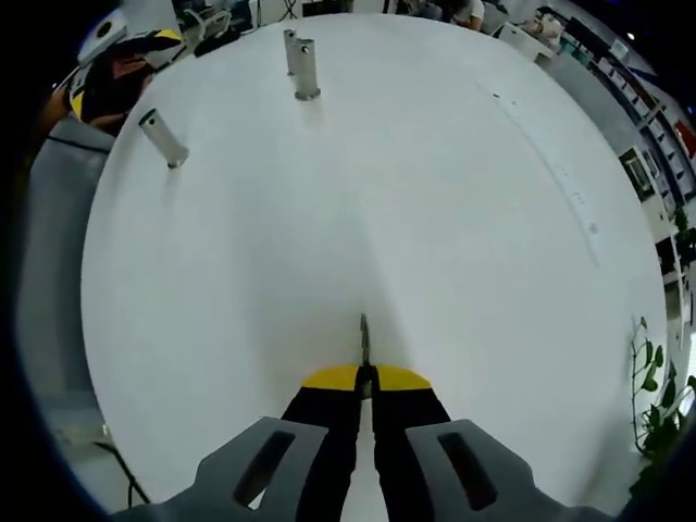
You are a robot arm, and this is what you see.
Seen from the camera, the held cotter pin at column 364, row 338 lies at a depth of 12.4 centimeters.
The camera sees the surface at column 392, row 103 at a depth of 18.4 centimeters.
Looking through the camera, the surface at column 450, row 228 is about 14.8 centimeters away.
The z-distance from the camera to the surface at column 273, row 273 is 13.2 centimeters.
